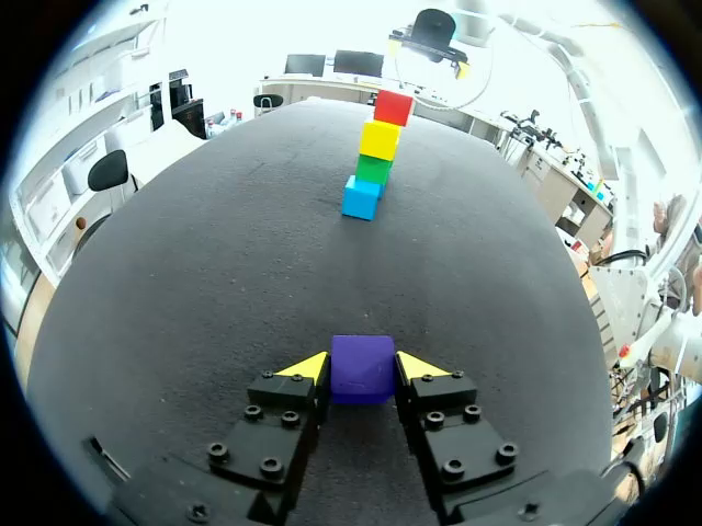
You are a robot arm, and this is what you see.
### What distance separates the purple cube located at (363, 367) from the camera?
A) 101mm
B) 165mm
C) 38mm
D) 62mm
A) 101mm

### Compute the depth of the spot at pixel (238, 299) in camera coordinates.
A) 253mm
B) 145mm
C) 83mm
B) 145mm

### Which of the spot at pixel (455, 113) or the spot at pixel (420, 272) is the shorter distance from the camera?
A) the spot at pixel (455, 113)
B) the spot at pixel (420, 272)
B) the spot at pixel (420, 272)

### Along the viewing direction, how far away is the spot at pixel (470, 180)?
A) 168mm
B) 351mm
B) 351mm

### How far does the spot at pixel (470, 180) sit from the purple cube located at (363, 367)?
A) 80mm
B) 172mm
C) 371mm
C) 371mm

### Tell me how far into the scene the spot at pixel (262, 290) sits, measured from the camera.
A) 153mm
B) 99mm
A) 153mm

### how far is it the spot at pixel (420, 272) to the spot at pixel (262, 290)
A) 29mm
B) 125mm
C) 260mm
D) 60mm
B) 125mm

